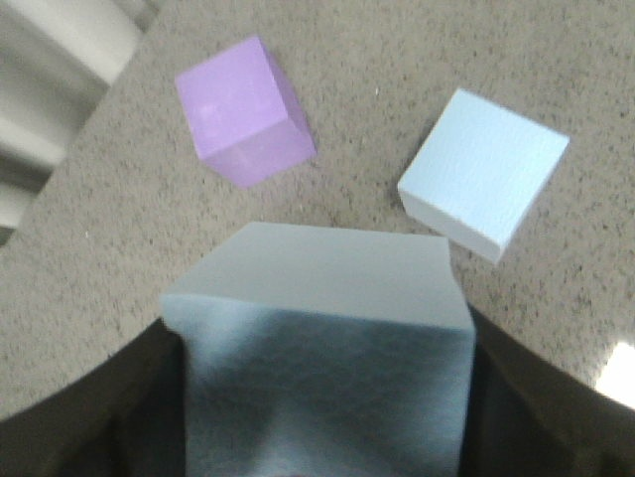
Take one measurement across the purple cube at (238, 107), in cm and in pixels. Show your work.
Actual size ~ 8.3 cm
Endpoints: (214, 56), (270, 175)
Apparent size = sqrt((270 - 214)**2 + (175 - 56)**2) = 132 px
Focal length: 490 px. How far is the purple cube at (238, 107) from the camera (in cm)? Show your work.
Depth = focal length * actual size / apparent size = 490 * 8.3 / 132 = 30.8 cm
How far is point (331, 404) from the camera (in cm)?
9.1
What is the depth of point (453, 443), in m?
0.089
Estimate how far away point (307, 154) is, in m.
0.327
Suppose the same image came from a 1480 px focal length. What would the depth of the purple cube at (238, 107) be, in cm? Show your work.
Depth = focal length * actual size / apparent size = 1480 * 8.3 / 132 = 93.1 cm
